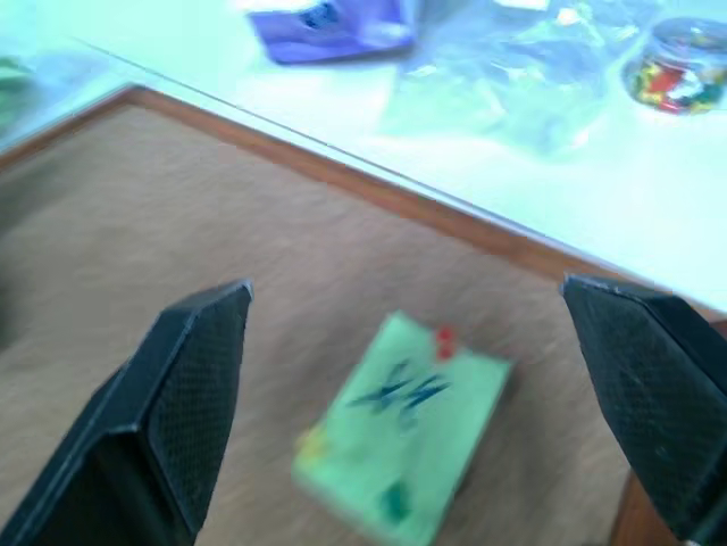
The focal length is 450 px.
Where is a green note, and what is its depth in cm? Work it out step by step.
Position in the image: (384, 457)
Edge pixels: (352, 521), (436, 344)
Size in pixels = √((436 − 352)² + (521 − 344)²) = 196 px
True size ≈ 7.1 cm
Distance from the camera = focal length × true size ÷ size in pixels = 450 × 7.1 ÷ 196 = 16.3 cm
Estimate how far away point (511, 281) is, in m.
0.201
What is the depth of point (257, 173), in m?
0.262
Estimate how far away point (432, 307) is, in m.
0.194
